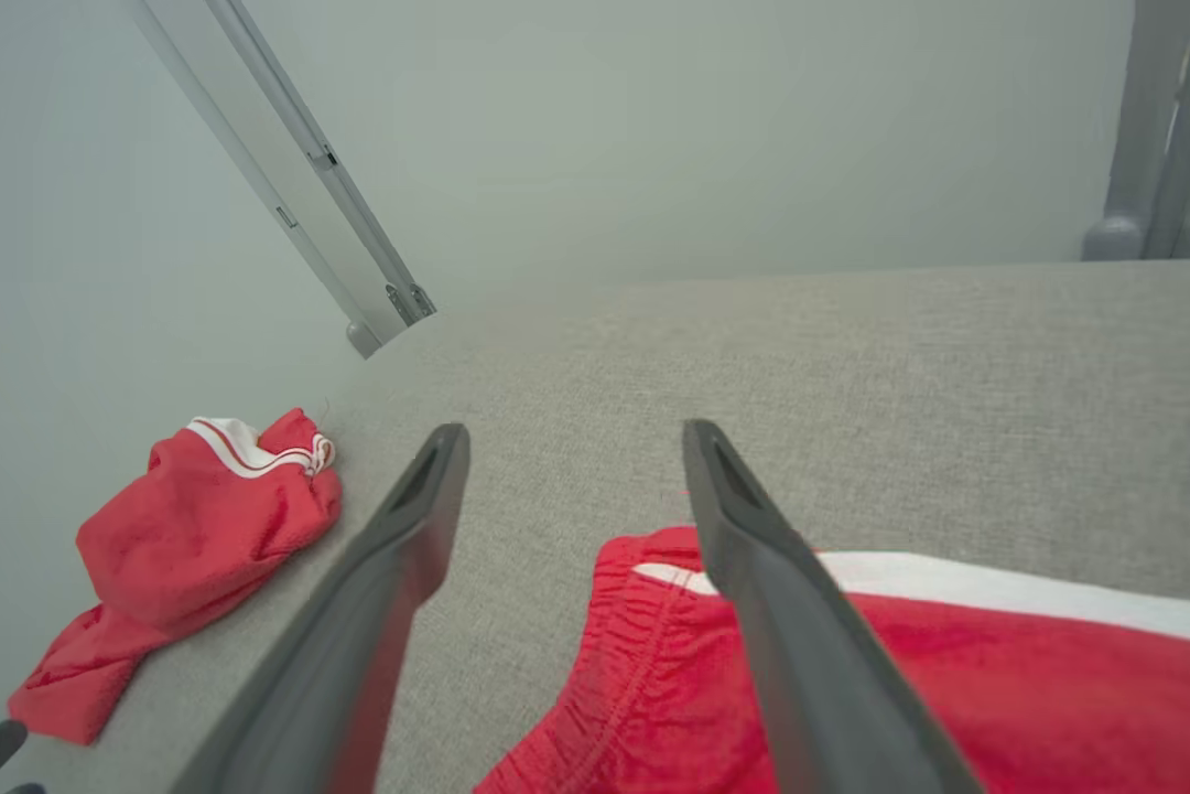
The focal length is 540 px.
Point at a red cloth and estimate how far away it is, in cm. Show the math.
Pixel: (230, 503)
Opposite edges: (105, 505), (209, 622)
Span in the image = √((209 − 105)² + (622 − 505)²) = 157 px
Physical span ≈ 8.4 cm
Distance = focal length × physical span ÷ span in the image = 540 × 8.4 ÷ 157 = 28.9 cm
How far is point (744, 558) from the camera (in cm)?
7.9
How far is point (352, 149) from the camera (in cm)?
86.9
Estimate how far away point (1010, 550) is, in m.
0.167
